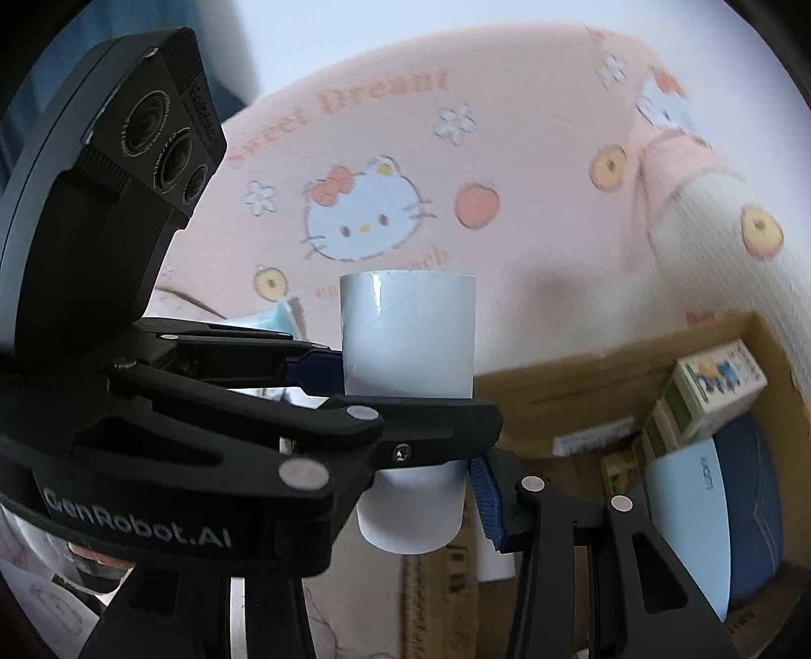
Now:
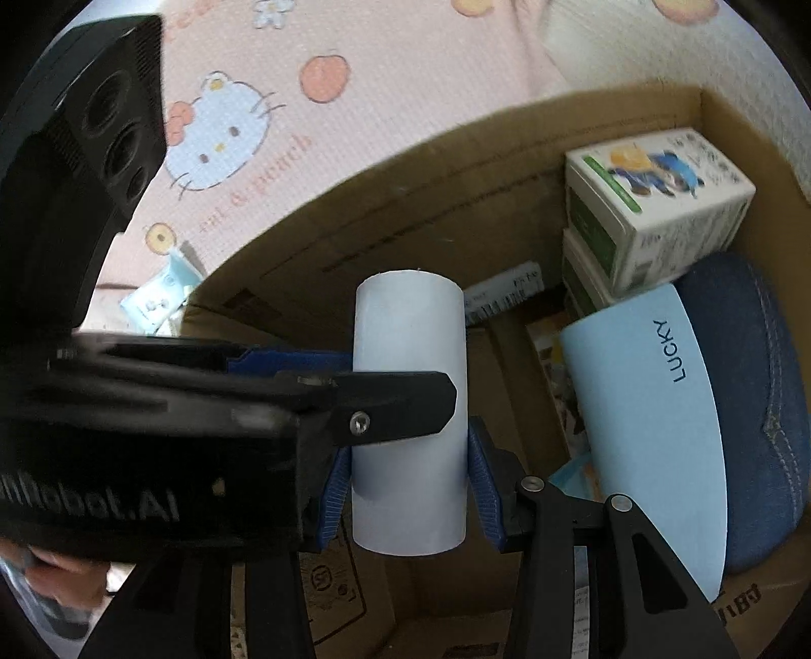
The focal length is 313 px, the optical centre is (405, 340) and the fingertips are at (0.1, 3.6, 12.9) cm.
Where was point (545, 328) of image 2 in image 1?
[616, 460]
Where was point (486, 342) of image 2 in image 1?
[571, 466]
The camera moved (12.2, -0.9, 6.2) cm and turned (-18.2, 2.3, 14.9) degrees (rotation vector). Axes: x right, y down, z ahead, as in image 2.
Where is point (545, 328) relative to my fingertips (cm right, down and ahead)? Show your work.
In image 1: (616, 460)
Lens distortion: too large to triangulate
Depth by eye ≈ 23.3 cm
Right of the camera ≈ 11.2 cm
Down from the camera ≈ -0.9 cm
From the fingertips = (right, down, depth) − fingertips = (11.2, -0.9, 23.3) − (0.1, 3.6, 12.9) = (11.1, -4.5, 10.4) cm
Would the fingertips close on that exact spot? no
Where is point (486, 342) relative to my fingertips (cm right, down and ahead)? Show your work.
In image 1: (571, 466)
Lens distortion: too large to triangulate
Depth by eye ≈ 25.3 cm
Right of the camera ≈ 6.7 cm
Down from the camera ≈ 0.2 cm
From the fingertips = (right, down, depth) − fingertips = (6.7, 0.2, 25.3) − (0.1, 3.6, 12.9) = (6.6, -3.4, 12.4) cm
Would the fingertips close on that exact spot? no
